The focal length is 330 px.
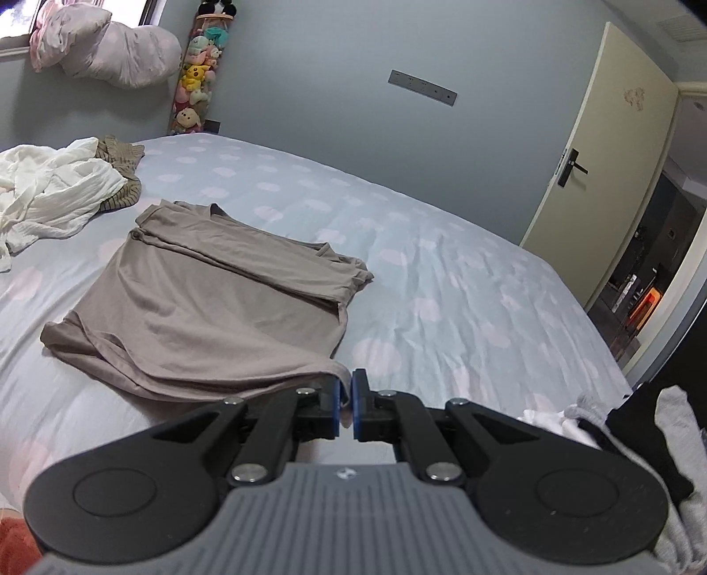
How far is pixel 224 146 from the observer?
3.665ft

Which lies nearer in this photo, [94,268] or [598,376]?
[94,268]

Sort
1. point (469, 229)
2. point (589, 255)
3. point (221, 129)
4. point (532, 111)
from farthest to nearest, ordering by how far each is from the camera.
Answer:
point (221, 129) > point (589, 255) > point (532, 111) > point (469, 229)

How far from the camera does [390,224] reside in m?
0.908

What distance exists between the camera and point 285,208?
763 mm

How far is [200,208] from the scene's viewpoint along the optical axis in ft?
1.997

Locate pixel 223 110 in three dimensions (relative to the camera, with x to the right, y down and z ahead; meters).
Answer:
(-0.823, -1.274, 1.893)

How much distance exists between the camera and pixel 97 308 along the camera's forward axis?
1.116 feet

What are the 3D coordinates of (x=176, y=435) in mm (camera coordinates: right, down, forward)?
(-41, 33, 69)

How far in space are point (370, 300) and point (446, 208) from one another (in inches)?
61.44

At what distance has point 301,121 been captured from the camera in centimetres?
185.2

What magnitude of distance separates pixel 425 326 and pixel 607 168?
6.420 ft

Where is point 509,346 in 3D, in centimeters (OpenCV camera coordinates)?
(31.5, 9.0, 58.0)

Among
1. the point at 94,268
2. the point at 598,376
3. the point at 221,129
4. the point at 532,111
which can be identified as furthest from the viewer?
the point at 221,129

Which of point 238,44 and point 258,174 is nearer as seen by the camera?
point 258,174

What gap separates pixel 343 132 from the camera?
1839 millimetres

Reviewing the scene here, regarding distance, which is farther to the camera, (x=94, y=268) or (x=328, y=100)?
(x=328, y=100)

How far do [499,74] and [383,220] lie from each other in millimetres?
1474

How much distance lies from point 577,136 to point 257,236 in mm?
1958

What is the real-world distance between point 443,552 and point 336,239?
0.698 meters

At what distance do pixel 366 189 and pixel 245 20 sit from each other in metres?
1.668

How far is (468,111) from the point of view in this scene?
5.359 feet

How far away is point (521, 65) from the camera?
140.7cm
